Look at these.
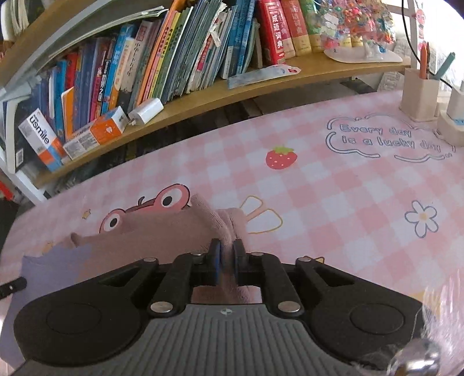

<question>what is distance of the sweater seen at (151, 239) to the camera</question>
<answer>About 18.0 centimeters from the camera.</answer>
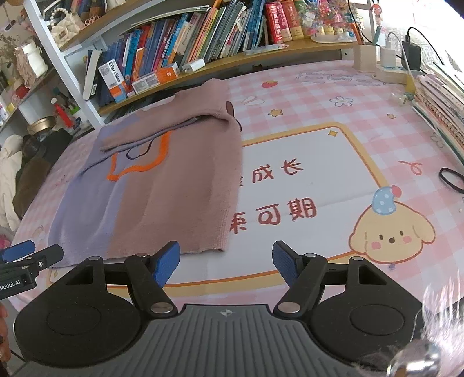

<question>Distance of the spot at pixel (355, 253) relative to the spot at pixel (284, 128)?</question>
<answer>I get 21.2 centimeters.</answer>
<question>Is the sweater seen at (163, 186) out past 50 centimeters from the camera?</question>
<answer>no</answer>
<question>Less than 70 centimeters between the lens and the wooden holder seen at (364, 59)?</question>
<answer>yes</answer>
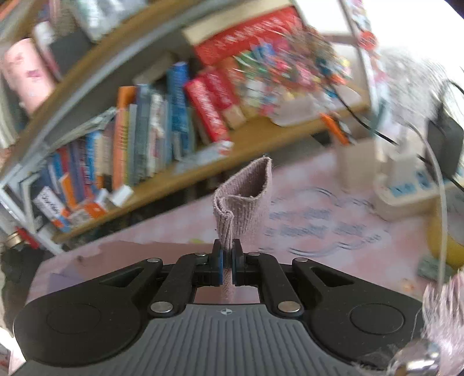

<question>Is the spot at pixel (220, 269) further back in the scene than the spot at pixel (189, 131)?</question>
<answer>no</answer>
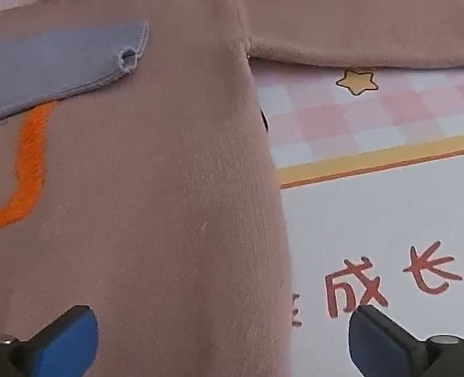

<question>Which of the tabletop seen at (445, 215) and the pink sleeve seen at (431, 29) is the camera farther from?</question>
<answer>The pink sleeve is deeper.</answer>
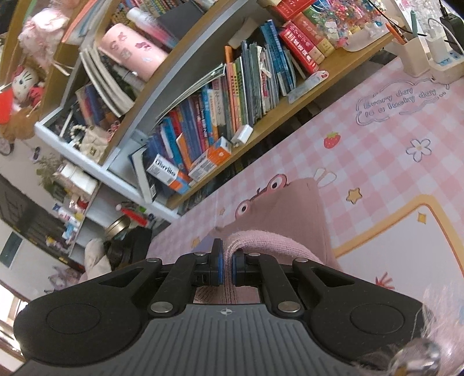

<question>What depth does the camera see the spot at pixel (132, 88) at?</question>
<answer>48.7 centimeters or so.</answer>
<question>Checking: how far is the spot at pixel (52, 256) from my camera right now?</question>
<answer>Looks like 199.1 centimeters.</answer>
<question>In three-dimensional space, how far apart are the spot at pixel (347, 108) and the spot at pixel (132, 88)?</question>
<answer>About 51.8 centimeters, straight-line.</answer>
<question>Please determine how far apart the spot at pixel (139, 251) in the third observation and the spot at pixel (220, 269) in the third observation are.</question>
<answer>Estimated: 28.6 centimeters.</answer>
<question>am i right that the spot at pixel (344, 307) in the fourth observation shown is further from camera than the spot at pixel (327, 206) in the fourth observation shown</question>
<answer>no</answer>
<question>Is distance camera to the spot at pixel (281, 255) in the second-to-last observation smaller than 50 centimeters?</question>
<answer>yes</answer>
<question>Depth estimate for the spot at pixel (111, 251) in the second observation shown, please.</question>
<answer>About 24.1 centimeters from the camera.</answer>
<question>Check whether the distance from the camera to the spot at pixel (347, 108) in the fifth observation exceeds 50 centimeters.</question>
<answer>no</answer>
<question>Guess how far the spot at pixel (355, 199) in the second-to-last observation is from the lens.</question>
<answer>I'd estimate 24.8 centimeters.</answer>
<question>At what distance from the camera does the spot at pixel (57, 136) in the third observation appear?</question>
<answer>57.2 centimeters from the camera.</answer>
